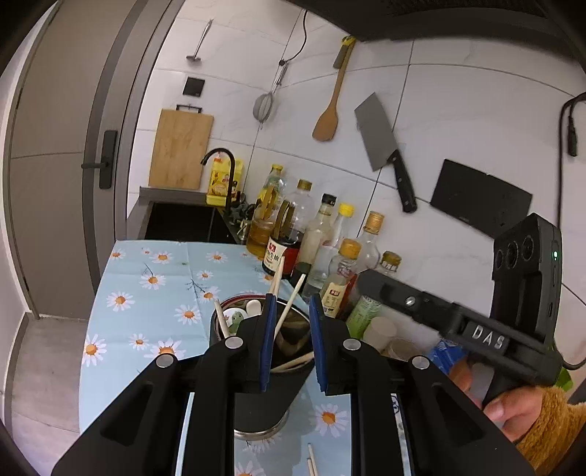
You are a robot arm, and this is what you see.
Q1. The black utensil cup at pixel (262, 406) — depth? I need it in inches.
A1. 7.0

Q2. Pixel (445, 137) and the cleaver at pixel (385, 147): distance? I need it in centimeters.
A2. 13.3

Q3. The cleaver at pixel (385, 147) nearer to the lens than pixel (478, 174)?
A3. no

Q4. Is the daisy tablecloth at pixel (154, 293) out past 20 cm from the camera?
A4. yes

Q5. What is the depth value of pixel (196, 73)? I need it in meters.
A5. 0.740

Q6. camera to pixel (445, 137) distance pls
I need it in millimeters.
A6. 305

